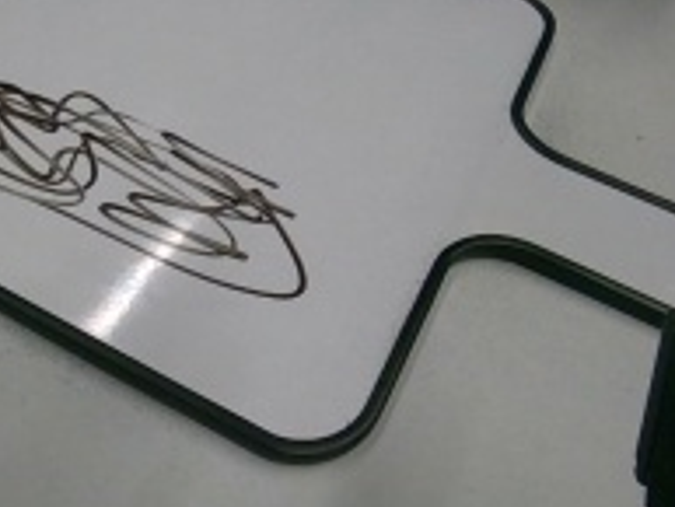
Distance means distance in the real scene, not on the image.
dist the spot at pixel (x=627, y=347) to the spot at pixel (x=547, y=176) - 5.4 centimeters
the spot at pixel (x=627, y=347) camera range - 19.3 centimeters
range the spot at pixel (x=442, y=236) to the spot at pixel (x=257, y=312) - 5.5 centimeters
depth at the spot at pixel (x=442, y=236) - 19.9 centimeters
